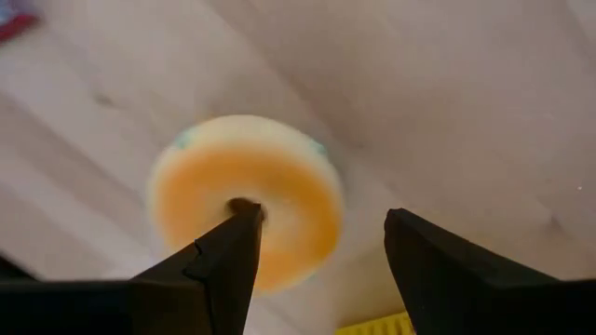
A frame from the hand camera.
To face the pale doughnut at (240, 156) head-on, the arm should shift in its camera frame up.
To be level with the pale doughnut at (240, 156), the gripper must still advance 1 cm.
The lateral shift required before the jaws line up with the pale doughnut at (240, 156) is 3 cm to the left.
